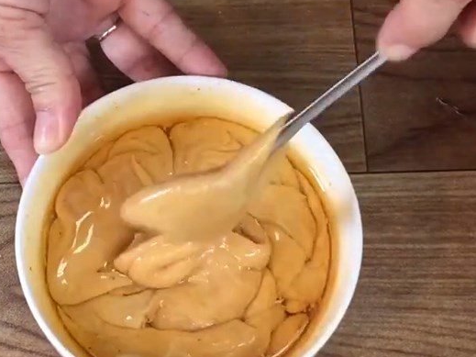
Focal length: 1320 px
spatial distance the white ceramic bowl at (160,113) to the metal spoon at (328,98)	8.8 cm
